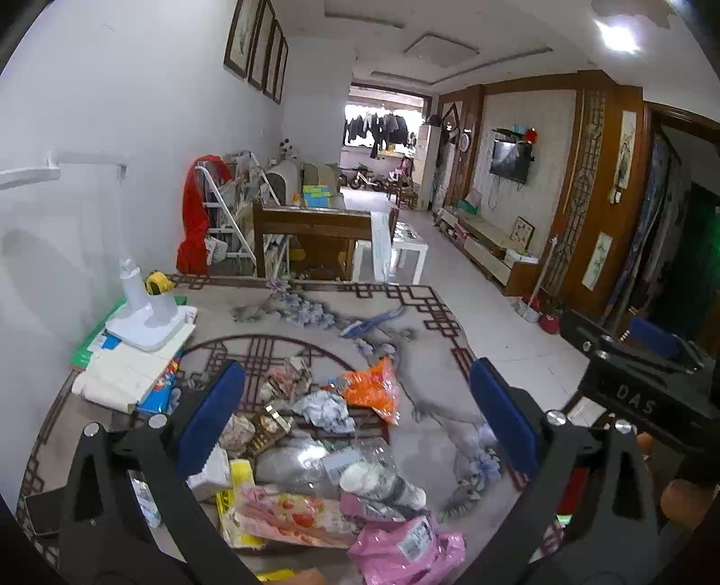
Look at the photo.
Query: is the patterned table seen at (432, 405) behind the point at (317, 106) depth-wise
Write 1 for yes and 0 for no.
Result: 0
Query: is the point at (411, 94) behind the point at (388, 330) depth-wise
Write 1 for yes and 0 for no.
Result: 1
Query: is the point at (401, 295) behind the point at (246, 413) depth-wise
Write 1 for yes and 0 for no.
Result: 1
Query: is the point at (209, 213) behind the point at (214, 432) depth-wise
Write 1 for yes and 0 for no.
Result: 1
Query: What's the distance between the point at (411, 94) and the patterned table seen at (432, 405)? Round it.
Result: In the real scene, the point at (411, 94) and the patterned table seen at (432, 405) are separated by 5.47 metres, point to point.
